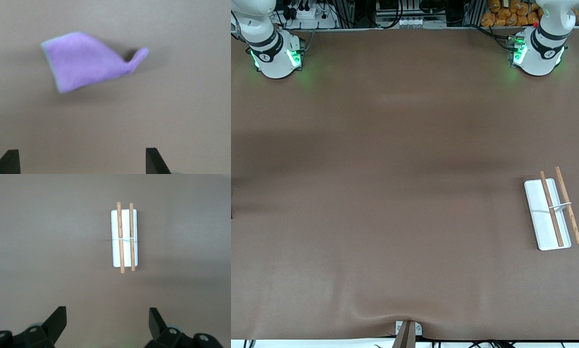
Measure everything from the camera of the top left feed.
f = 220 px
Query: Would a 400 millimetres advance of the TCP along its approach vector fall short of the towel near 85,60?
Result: Nope
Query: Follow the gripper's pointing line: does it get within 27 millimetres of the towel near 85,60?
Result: Nope
